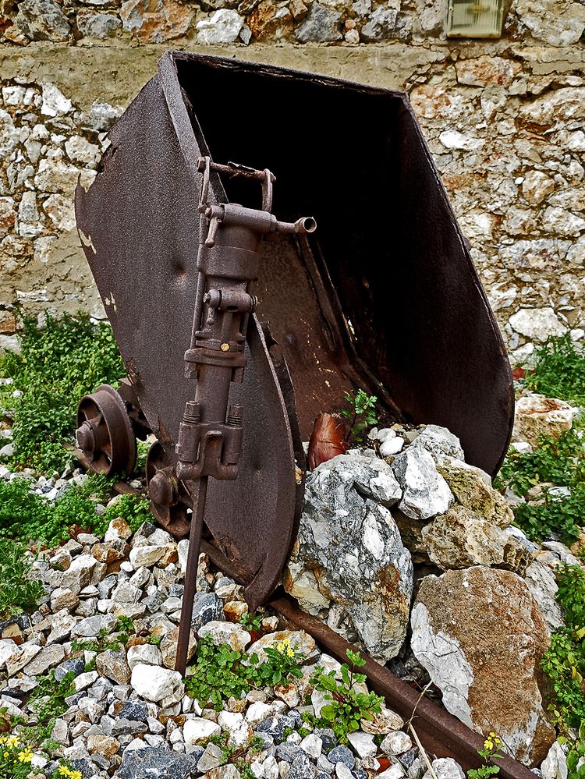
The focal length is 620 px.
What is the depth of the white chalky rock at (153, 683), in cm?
174.6
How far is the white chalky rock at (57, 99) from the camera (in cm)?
421.1
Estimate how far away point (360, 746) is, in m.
1.615
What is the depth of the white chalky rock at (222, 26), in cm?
405.1
